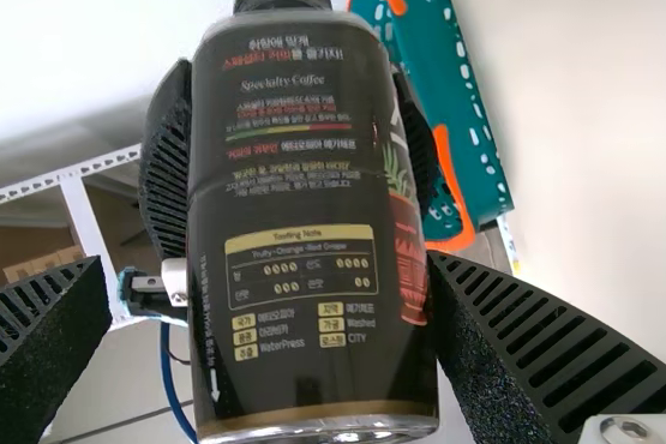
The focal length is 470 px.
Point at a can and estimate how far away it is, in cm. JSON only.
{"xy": [312, 347], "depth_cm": 8.2}
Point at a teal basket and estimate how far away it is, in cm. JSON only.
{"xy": [419, 33], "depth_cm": 49.4}
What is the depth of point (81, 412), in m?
2.441
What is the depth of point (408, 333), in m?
0.089
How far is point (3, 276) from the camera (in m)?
1.256
